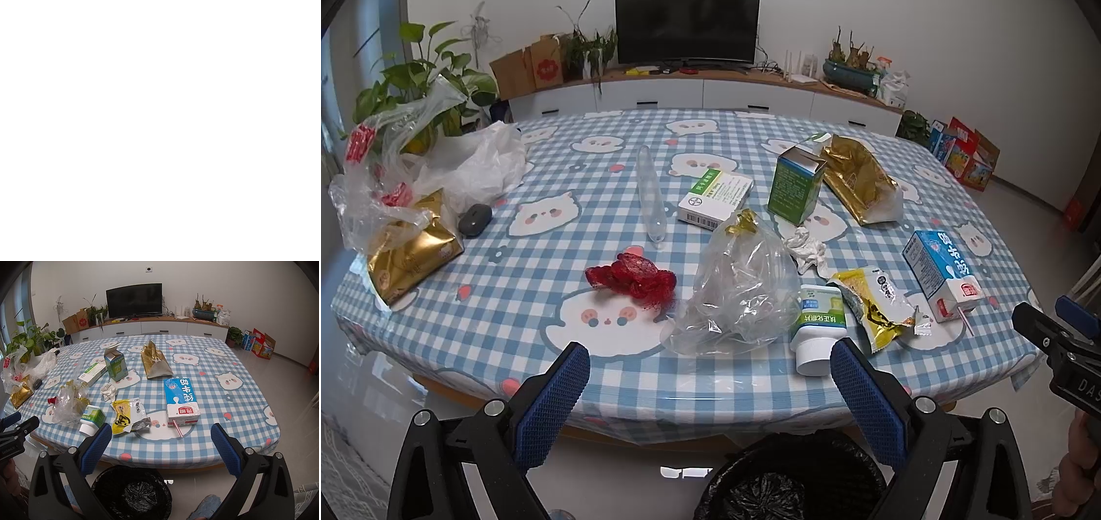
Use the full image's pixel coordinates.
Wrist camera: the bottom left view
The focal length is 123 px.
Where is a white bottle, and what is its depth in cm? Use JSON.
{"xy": [91, 419], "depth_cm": 21.4}
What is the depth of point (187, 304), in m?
1.321
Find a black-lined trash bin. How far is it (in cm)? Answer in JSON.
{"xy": [131, 493], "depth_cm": 44.9}
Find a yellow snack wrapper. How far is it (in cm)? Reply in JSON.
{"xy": [127, 415], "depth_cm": 26.7}
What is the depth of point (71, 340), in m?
1.422
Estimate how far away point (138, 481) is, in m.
0.481
